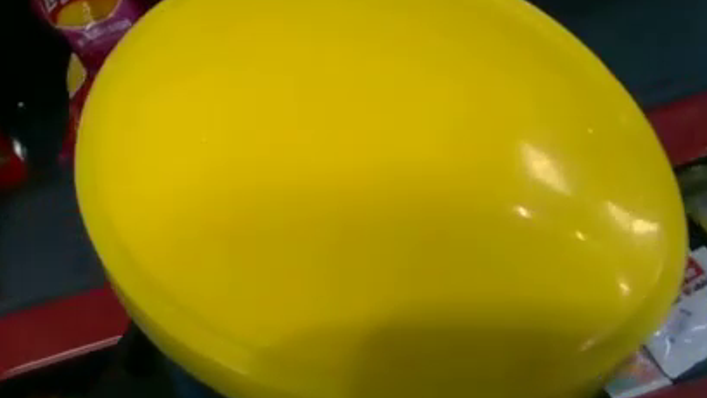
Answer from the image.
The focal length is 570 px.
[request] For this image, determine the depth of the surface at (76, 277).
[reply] That's 34.8 cm.
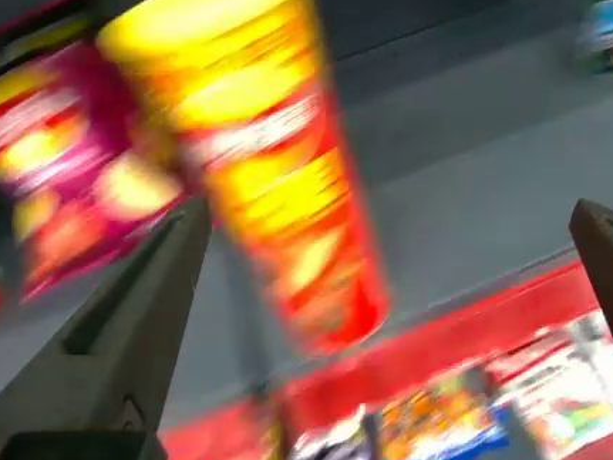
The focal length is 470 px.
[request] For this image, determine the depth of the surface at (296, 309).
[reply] That's 25.3 cm.
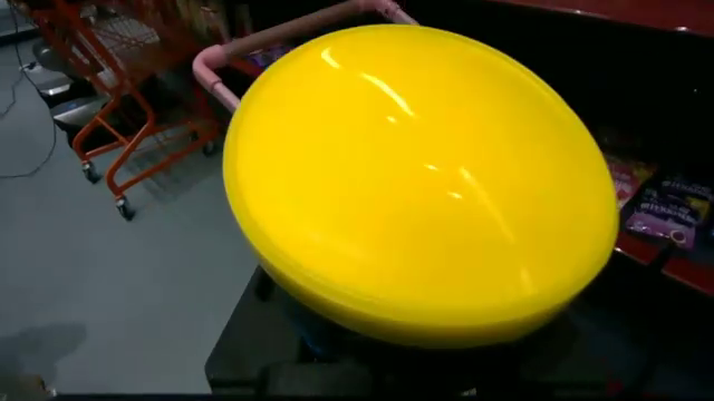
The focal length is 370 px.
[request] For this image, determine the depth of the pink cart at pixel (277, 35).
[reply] That's 60.9 cm.
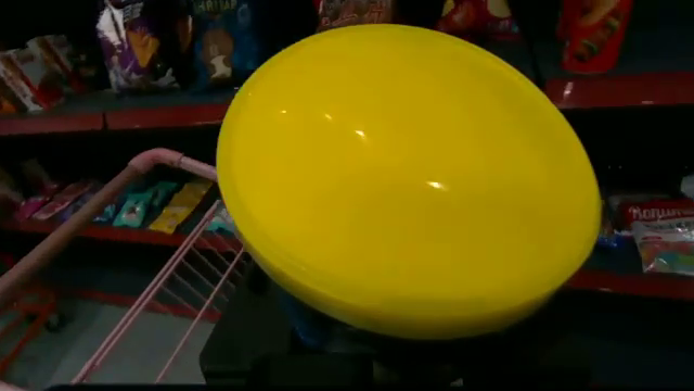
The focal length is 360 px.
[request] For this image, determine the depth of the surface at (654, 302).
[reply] That's 101.3 cm.
